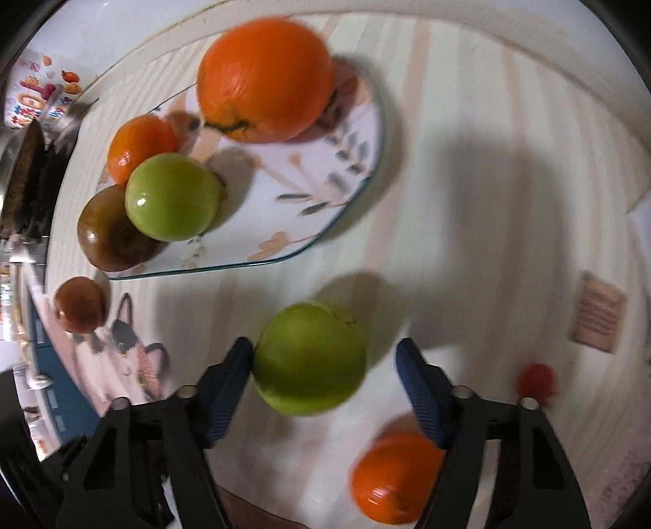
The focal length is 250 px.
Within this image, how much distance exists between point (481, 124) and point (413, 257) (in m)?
0.11

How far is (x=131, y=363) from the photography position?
0.19 m

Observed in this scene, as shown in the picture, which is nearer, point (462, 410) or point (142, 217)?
point (462, 410)

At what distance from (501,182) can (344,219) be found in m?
0.10

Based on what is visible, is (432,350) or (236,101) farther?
(432,350)

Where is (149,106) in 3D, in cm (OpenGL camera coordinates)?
(-21.8, 21.3, -20.1)

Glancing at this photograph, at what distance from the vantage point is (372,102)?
11.1 cm

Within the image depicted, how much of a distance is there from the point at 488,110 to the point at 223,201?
19.9 centimetres

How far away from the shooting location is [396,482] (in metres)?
0.09

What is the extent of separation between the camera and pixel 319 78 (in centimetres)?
9.4

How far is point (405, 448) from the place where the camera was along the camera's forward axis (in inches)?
4.02

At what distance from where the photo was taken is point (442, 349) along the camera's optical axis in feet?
0.42

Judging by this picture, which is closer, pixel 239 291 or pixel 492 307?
pixel 492 307

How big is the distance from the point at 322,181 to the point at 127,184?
11.5 centimetres

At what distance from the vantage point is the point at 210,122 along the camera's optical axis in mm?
101

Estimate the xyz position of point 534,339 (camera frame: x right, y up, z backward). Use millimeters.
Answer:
(133, -40, -113)

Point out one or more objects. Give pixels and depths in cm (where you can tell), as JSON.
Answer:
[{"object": "patterned plate", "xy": [309, 191], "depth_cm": 13.8}, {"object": "small red fruit", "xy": [537, 381]}, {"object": "loose orange", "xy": [393, 478], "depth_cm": 9.1}, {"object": "brown-red apple", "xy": [110, 232], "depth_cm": 11.6}, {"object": "green apple", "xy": [309, 358], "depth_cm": 9.4}, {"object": "small card", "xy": [598, 318]}]

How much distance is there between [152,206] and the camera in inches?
4.21
